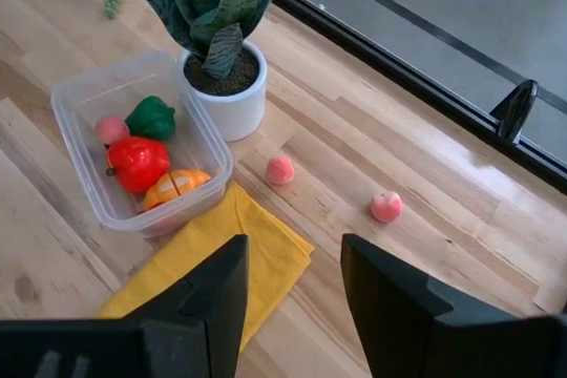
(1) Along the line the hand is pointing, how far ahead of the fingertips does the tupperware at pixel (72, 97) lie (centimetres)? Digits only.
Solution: 24.8
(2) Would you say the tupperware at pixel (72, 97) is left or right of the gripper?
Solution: left
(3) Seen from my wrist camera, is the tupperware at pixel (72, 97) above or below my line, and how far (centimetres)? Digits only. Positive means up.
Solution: 2.4
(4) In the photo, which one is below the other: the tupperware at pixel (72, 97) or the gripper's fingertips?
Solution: the gripper's fingertips
